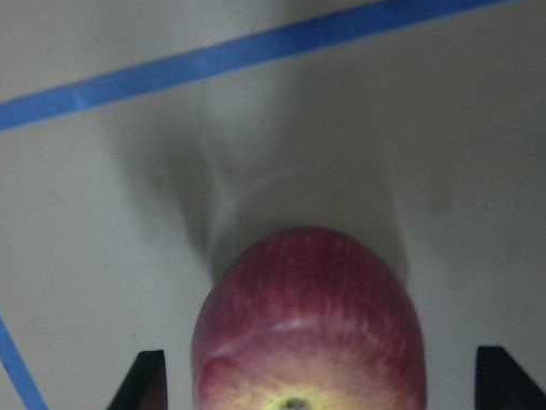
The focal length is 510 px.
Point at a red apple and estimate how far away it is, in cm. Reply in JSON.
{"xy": [308, 344], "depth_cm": 14.4}
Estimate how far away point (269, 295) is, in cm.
15.1
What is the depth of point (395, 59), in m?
0.165
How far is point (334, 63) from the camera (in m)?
0.166
